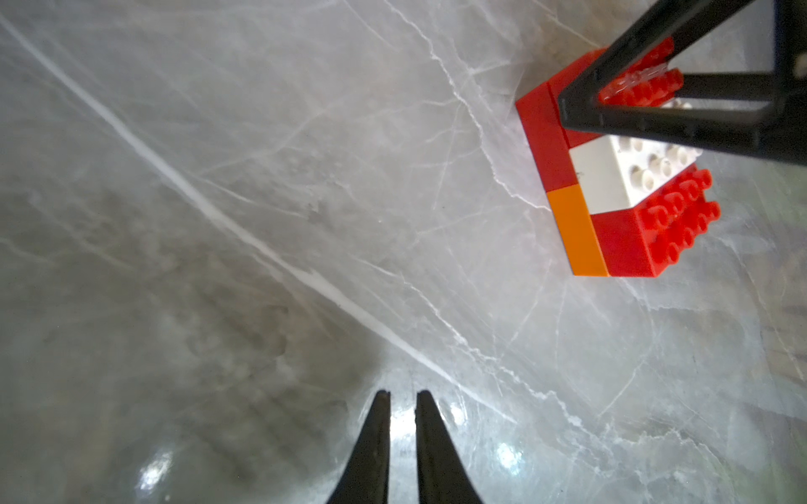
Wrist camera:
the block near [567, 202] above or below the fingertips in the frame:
Above
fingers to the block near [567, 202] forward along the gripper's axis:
8 centimeters
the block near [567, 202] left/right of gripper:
Right
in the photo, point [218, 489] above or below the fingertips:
Below
